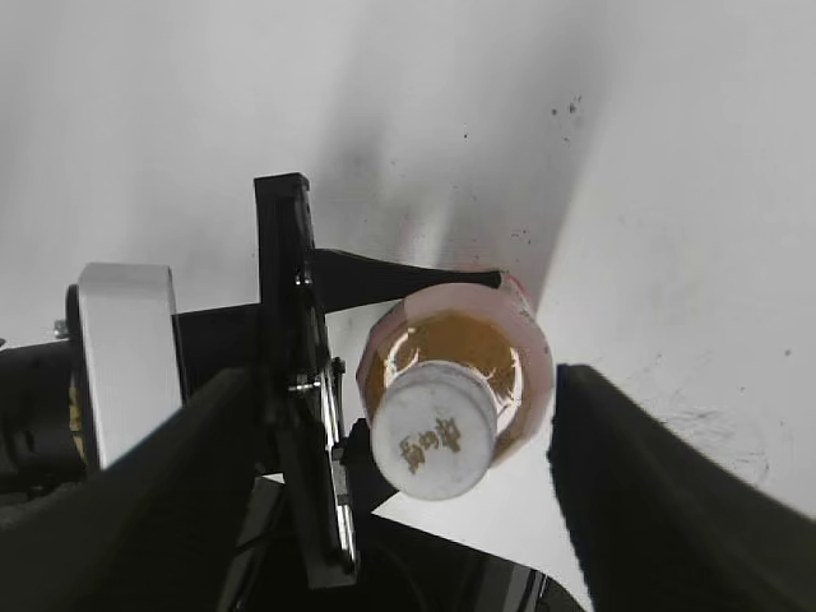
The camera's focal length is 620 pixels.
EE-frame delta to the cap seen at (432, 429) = right: 0.7 cm, then down: 2.0 cm, then forward: 2.1 cm
